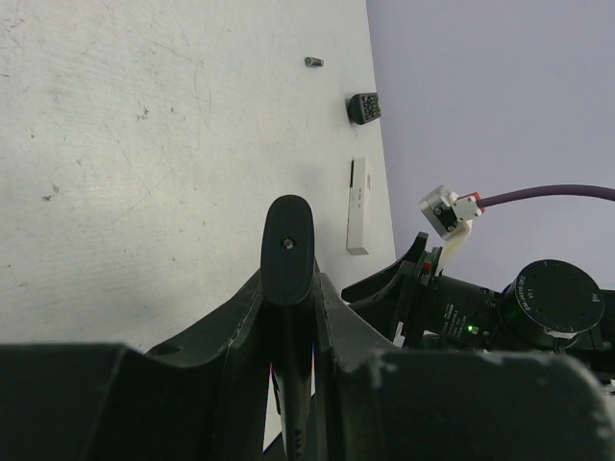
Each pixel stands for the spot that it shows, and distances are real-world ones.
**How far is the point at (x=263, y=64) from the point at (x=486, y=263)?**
60.6 centimeters

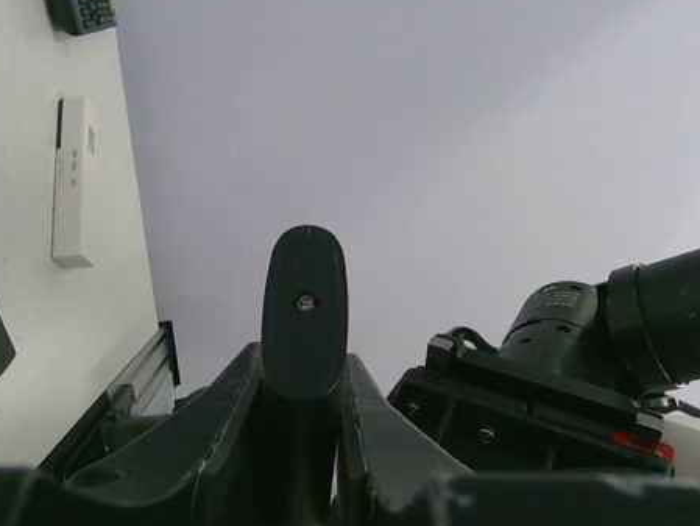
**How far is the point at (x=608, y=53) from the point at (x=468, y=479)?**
90.6 centimeters

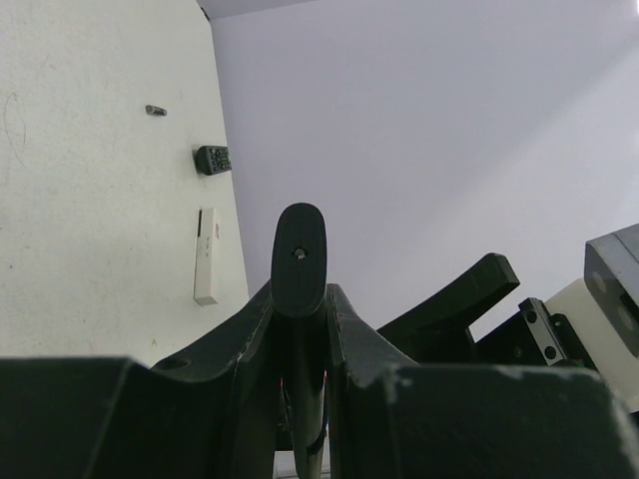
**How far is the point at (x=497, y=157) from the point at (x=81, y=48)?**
77.1 centimeters

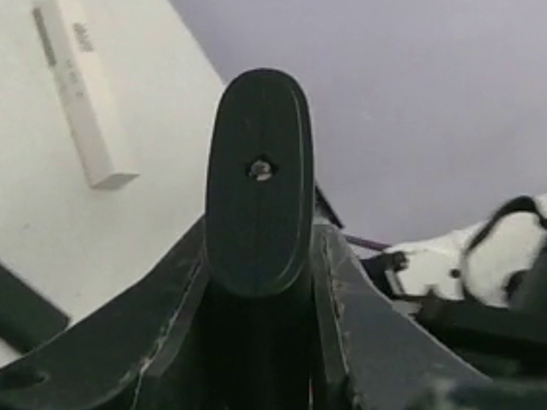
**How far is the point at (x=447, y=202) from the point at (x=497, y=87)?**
14.2 centimeters

